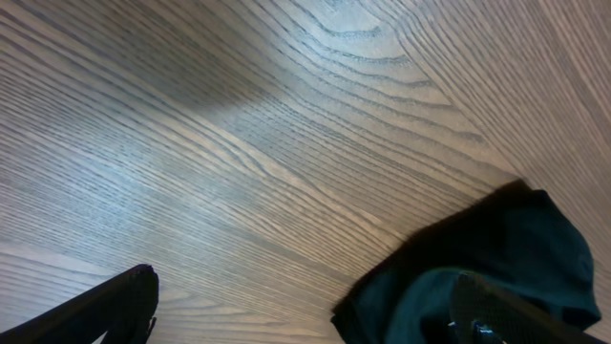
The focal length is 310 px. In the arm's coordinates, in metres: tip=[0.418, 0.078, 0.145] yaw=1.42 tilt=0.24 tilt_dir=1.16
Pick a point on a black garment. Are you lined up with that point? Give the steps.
Black garment: pixel (510, 240)
Where the gripper would land: (257, 117)
Gap right in the picture ≈ 0.246 m
Gap up in the picture ≈ -0.141 m
Picture right, in the arm's axes = (cos(yaw), sin(yaw)) = (cos(1.42), sin(1.42)) = (0.150, 0.989)
Picture up, in the arm's axes = (-sin(yaw), cos(yaw)) = (-0.989, 0.150)
Move = gap right × picture right + gap up × picture up = 0.246 × (0.150, 0.989) + (-0.141) × (-0.989, 0.150) = (0.176, 0.222) m
Target = tip + move = (0.418, 0.078) + (0.176, 0.222) = (0.594, 0.300) m
Distance to move = √(0.176² + 0.222²) = 0.283 m
Lined up (within 0.02 m)? 0.283 ≥ 0.02, so no
